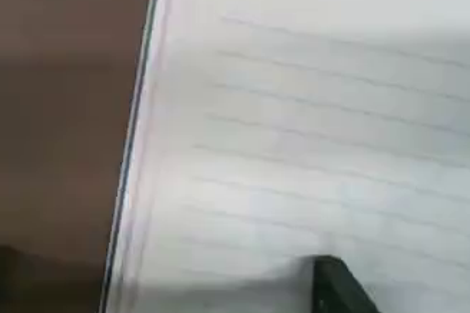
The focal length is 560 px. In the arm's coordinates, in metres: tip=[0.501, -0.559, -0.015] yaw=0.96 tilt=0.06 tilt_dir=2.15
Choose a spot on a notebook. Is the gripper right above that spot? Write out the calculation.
Notebook: at (420, 121)
Where the gripper would land: (153, 258)
Error right in the image ≈ 0.066 m
Error up in the image ≈ 0.041 m
Image right, in the arm's axes = (cos(yaw), sin(yaw)) = (cos(0.96), sin(0.96)) = (0.574, 0.819)
Image up, in the arm's axes = (-sin(yaw), cos(yaw)) = (-0.819, 0.574)
Move = error right × image right + error up × image up = 0.066 × (0.574, 0.819) + 0.041 × (-0.819, 0.574) = (0.004, 0.078) m
Goal = tip + move = (0.501, -0.559) + (0.004, 0.078) = (0.505, -0.481) m
Length of the move = √(0.004² + 0.078²) = 0.078 m
Lined up (within 0.02 m)? 0.078 ≥ 0.02, so no
